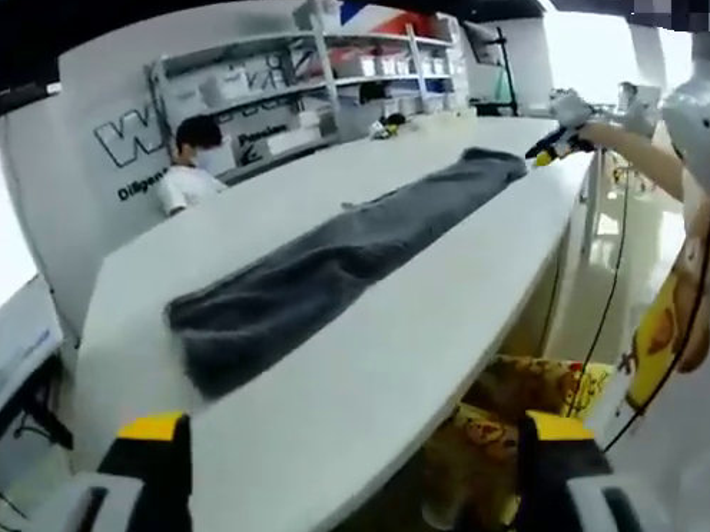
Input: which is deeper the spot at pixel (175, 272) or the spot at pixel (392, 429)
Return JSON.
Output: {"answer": "spot at pixel (175, 272)"}
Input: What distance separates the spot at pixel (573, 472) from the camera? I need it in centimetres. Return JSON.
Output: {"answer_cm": 5.2}
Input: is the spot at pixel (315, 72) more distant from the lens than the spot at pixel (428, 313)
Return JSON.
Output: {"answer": true}
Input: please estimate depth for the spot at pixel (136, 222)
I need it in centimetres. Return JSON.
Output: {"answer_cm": 249.1}
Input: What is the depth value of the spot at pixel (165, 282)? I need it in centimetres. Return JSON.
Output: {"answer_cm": 48.6}
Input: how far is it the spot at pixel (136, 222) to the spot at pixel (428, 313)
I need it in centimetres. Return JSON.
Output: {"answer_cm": 325.5}
